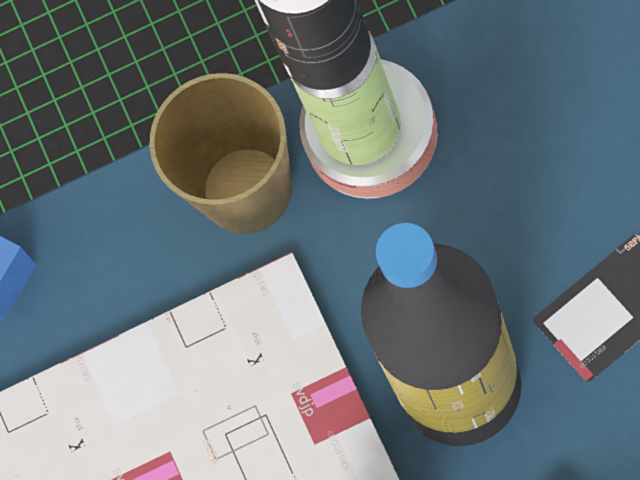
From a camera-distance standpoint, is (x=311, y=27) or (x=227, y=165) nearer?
(x=311, y=27)

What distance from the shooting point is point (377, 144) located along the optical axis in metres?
1.653

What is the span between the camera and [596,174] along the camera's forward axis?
1.695 meters

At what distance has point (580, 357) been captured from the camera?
5.452 ft

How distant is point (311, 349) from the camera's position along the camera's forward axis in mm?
1676

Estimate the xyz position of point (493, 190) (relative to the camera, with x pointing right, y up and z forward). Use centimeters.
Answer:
(11.0, 3.1, 170.2)

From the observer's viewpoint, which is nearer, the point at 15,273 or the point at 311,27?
the point at 311,27

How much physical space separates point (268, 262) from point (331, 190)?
62 mm

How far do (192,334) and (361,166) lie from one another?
0.150 meters

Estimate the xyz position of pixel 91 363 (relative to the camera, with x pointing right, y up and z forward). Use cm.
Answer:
(-14.4, -7.8, 169.4)

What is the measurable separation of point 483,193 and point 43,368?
0.302 m

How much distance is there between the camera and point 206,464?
1664 mm

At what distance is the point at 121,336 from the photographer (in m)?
1.696

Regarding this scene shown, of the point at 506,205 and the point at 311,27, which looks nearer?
the point at 311,27

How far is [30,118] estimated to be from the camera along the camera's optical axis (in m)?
2.661

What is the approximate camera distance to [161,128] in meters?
1.642

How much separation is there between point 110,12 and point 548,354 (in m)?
1.115

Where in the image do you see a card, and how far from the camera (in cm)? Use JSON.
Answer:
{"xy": [598, 313], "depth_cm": 166.8}
